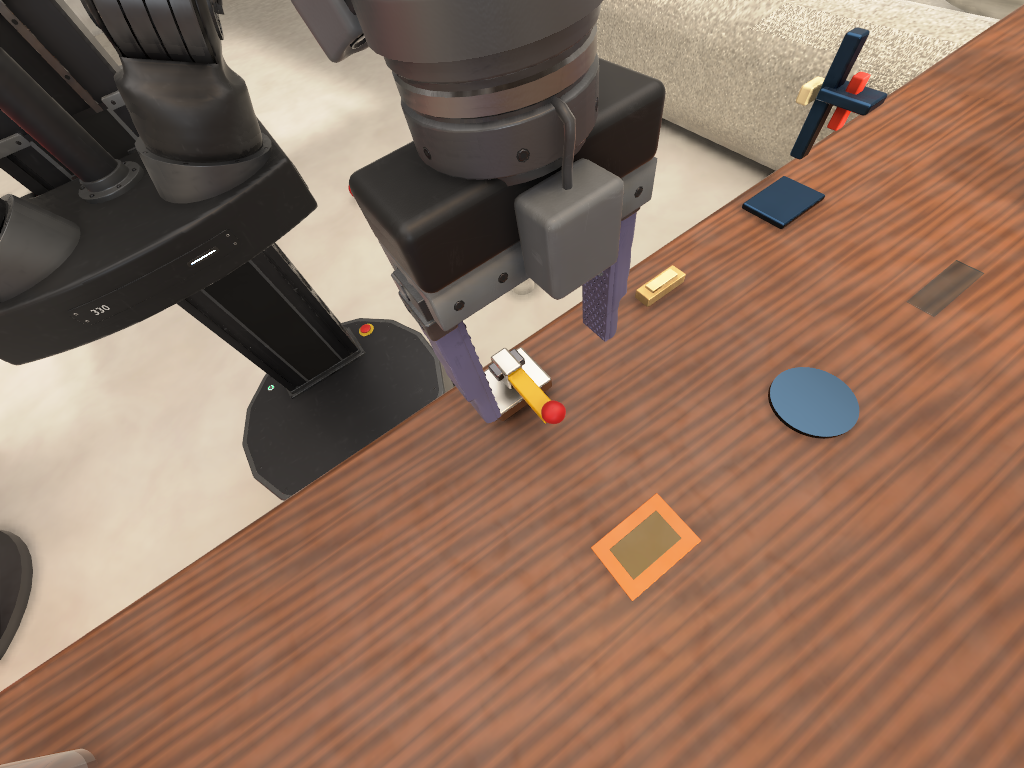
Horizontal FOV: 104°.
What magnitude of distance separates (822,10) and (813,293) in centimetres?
151.9

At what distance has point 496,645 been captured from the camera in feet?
1.084

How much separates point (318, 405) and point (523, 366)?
2.967 ft

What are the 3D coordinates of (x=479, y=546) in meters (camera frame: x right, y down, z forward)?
(-0.030, 0.151, 0.371)

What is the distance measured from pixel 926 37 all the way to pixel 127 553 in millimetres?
2833

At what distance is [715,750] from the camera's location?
0.923 ft

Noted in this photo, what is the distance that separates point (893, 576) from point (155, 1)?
0.868m

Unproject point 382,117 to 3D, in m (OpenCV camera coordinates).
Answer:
(-0.786, -1.617, 2.425)

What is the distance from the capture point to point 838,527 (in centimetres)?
33.8

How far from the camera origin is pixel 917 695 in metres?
0.281

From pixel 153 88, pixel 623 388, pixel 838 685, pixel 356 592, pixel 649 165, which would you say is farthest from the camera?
pixel 153 88

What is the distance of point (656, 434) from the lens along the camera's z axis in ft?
1.312

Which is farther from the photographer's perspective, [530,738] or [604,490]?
[604,490]

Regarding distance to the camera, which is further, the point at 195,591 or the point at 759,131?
the point at 759,131

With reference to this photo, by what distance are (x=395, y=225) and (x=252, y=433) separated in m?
1.226

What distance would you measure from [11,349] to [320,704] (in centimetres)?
60.4

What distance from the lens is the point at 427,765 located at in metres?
0.299

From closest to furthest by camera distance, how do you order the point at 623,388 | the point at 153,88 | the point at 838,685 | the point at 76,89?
the point at 838,685
the point at 623,388
the point at 153,88
the point at 76,89

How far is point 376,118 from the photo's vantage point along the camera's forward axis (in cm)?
242.9

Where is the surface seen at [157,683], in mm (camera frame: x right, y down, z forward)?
(-312, 264, 352)

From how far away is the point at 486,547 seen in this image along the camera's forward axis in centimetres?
37.0

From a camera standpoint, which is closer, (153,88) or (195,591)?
(195,591)

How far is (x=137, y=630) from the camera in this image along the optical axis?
37.6cm
